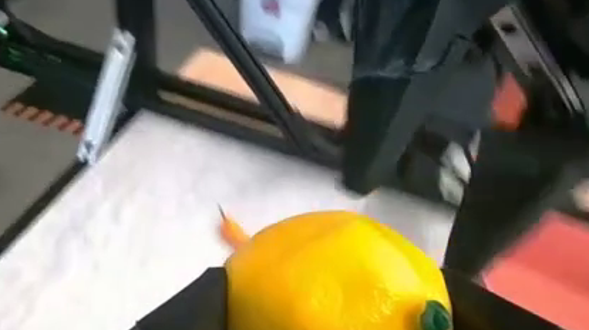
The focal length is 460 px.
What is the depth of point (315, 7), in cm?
226.5
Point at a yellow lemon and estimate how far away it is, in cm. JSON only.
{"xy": [340, 325], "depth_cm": 8.3}
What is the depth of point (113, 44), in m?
0.524
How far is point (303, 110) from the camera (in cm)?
64.8
